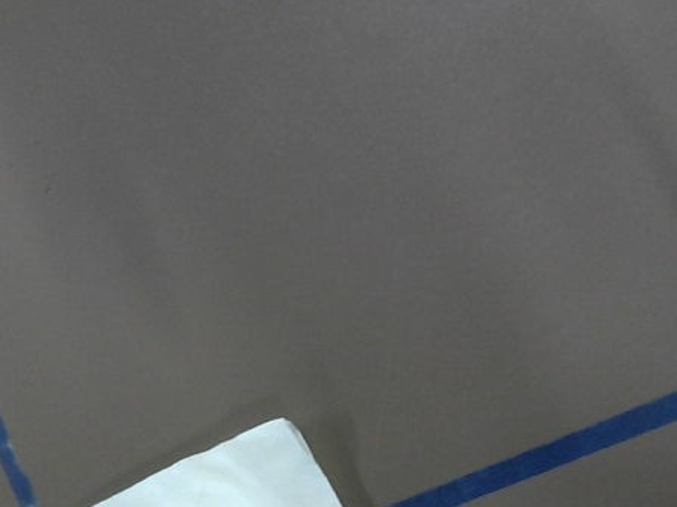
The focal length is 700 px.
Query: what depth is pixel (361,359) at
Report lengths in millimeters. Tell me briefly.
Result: 280 mm.
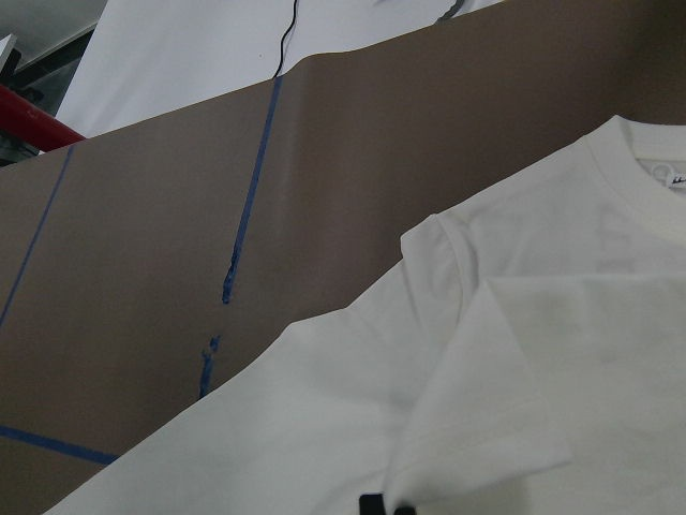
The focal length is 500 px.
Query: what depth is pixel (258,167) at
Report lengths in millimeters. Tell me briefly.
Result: 487 mm.
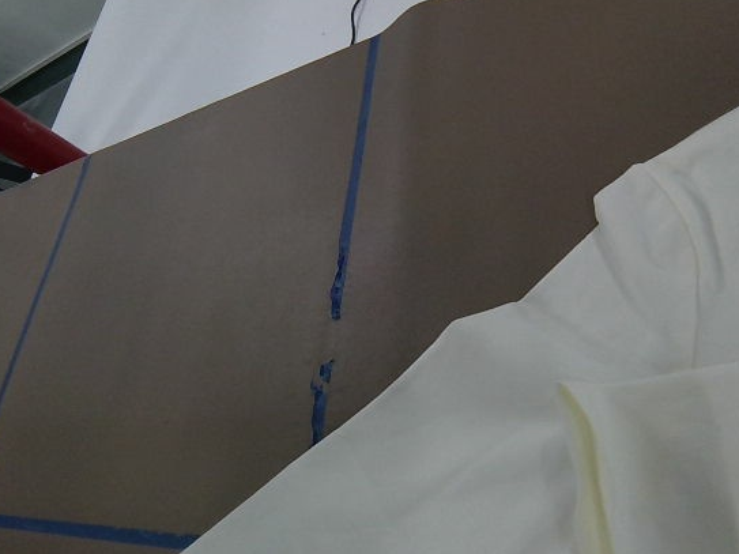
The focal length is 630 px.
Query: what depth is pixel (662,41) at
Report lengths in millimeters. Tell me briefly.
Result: 367 mm.
